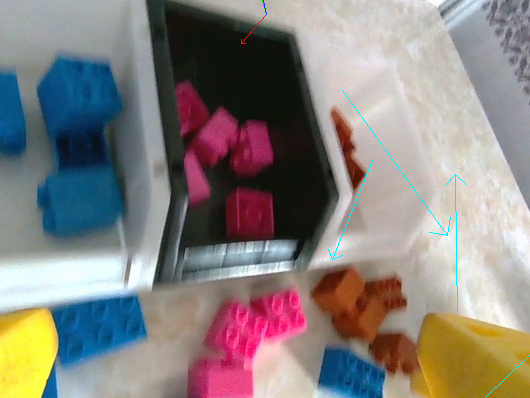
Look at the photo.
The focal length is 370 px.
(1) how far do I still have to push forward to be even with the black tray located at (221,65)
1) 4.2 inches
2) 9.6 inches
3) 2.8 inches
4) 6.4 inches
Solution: 2
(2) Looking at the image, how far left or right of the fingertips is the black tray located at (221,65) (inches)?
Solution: left by 0.5 inches
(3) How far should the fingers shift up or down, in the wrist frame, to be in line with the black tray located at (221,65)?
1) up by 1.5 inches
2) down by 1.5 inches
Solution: 1
